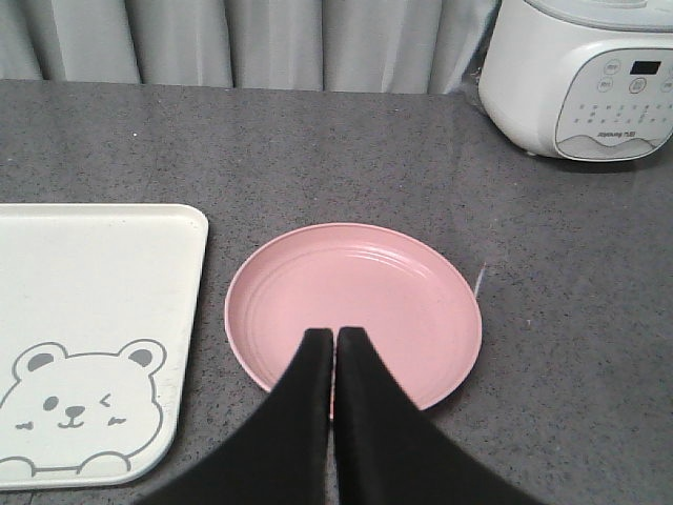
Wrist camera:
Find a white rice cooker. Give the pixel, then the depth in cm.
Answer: [583, 75], 54 centimetres
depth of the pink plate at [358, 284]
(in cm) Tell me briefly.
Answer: The camera sees the pink plate at [358, 284] at a depth of 45 centimetres.
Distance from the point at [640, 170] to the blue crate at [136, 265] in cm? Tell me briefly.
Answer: I can't answer that: there isn't a blue crate in the photo.
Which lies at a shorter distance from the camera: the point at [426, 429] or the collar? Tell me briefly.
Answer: I can't tell, because I don't see any collar.
